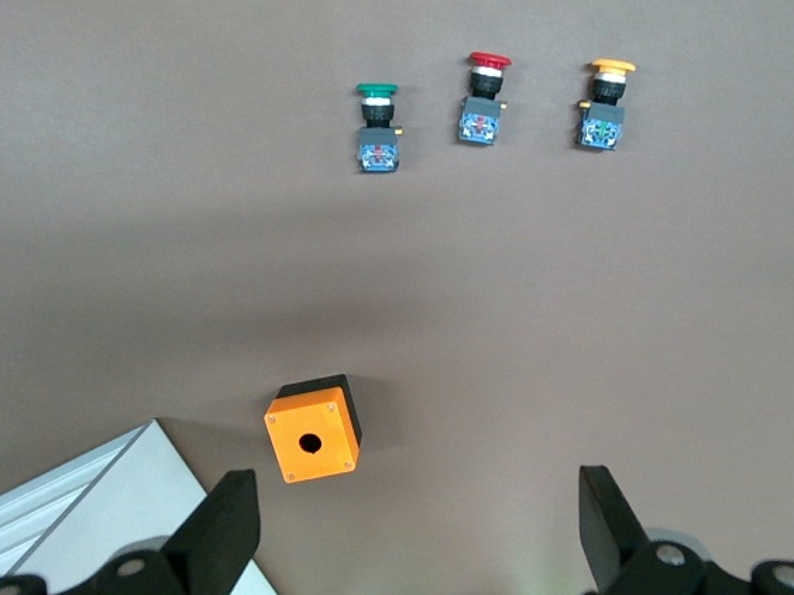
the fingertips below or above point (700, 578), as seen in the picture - above
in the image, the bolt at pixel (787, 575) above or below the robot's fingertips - below
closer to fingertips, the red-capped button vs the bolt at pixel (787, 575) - the bolt
